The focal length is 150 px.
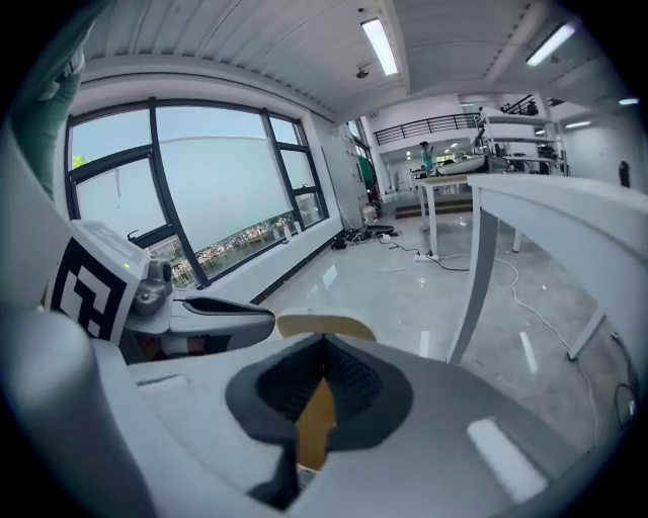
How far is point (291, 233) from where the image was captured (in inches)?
93.47

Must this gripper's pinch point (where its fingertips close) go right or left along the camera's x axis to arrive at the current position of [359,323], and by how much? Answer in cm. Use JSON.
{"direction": "right", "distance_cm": 5.4}

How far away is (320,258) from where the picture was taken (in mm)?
2216

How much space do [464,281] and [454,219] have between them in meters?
1.892

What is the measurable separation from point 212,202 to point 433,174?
7.928 ft

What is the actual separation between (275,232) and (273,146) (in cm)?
138.5

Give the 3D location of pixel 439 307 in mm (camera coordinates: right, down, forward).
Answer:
(716, 300, 812)

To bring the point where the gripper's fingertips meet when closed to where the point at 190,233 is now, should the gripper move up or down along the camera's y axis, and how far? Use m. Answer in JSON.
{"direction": "up", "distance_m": 0.319}

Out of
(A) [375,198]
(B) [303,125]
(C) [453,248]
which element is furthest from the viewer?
(A) [375,198]

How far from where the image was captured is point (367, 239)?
237.0 cm

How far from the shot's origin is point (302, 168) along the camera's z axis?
2616 mm

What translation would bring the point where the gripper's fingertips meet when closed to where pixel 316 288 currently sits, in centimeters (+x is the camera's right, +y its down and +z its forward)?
(-8.9, 23.9, 139.4)

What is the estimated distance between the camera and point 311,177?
9.285 feet

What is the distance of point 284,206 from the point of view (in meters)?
2.306

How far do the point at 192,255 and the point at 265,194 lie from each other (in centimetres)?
128.7

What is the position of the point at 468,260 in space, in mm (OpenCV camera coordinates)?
(1285, 9, 1091)

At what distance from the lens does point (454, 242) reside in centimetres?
145.8

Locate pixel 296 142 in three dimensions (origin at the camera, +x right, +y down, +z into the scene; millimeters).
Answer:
(-590, -2321, 2561)

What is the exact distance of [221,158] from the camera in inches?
56.50

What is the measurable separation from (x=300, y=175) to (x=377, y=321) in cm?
267.6

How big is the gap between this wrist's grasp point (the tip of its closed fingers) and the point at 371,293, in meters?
1.146

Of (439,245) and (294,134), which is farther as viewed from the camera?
(294,134)

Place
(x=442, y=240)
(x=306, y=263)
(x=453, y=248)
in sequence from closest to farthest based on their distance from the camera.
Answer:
(x=453, y=248) → (x=442, y=240) → (x=306, y=263)

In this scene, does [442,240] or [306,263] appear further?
[306,263]

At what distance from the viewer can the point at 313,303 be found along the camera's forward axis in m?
1.296

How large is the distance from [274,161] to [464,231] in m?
2.944
